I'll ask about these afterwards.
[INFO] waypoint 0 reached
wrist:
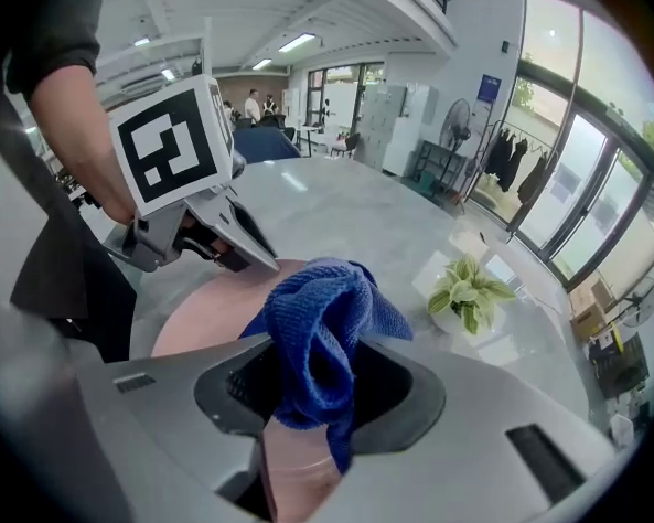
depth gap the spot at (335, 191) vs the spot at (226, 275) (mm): 207
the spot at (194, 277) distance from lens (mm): 195
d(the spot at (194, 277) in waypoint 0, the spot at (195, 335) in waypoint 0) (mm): 88
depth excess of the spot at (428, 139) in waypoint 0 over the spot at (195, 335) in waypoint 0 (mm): 1984
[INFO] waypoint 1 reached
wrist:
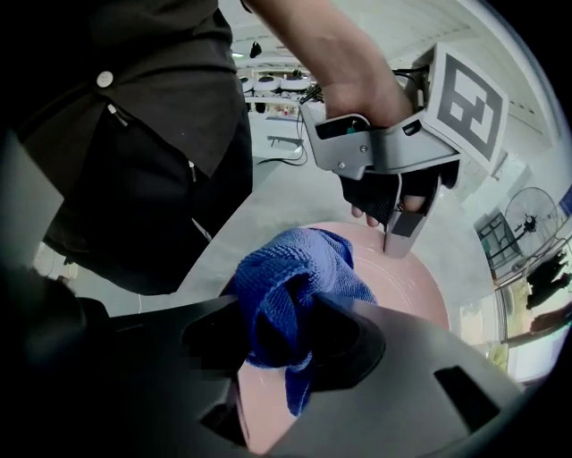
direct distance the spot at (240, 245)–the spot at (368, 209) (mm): 160
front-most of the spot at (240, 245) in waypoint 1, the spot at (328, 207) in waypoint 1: spot at (240, 245) in waypoint 1
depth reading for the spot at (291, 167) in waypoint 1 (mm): 268
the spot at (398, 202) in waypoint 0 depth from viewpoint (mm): 397
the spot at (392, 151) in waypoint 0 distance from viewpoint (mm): 2502
